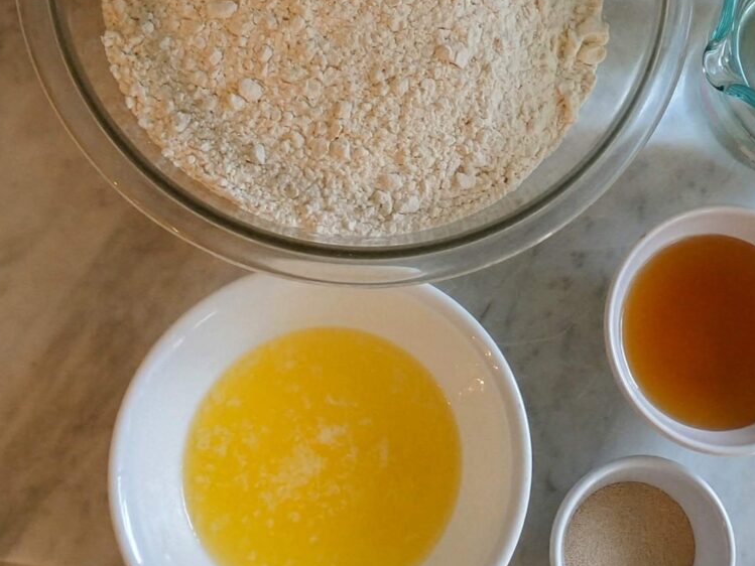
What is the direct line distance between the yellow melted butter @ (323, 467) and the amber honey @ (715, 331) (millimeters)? The actual distance between the yellow melted butter @ (323, 467) and the amber honey @ (715, 331) is close to 175 mm.
